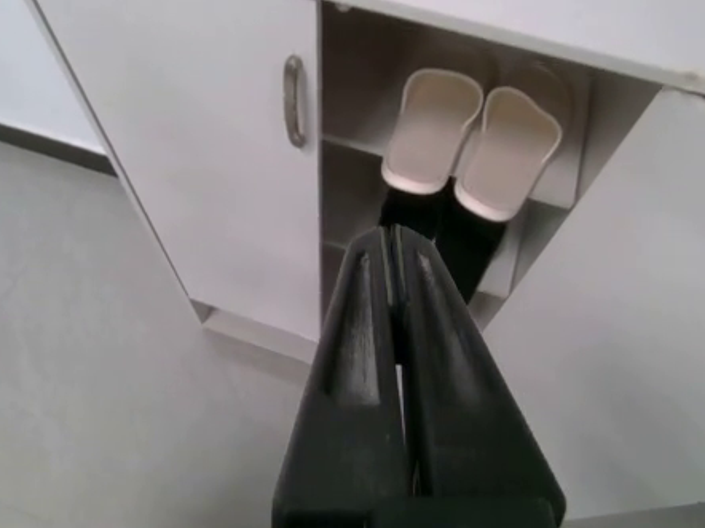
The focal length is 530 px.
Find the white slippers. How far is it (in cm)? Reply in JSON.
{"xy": [466, 131], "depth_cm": 62.3}
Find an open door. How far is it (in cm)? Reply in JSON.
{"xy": [675, 321], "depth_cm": 45.9}
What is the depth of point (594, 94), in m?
0.678
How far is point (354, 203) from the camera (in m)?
0.871
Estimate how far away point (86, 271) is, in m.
1.245
